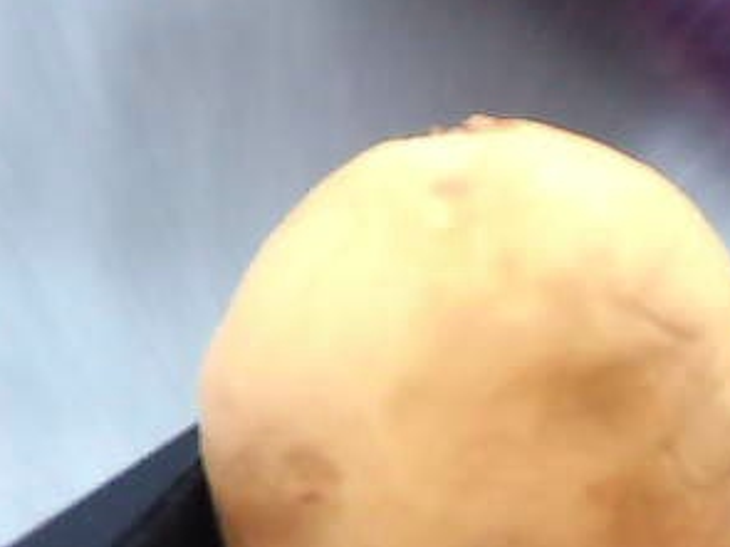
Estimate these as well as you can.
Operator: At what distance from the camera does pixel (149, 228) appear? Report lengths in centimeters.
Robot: 24.3 cm
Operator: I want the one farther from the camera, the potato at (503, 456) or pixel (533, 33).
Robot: Pixel (533, 33)
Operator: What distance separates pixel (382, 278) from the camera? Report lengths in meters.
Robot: 0.098 m
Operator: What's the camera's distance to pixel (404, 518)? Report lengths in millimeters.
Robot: 93 mm
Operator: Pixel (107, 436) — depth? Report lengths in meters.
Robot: 0.243 m
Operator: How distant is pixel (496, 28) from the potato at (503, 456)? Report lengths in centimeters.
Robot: 16.6 cm
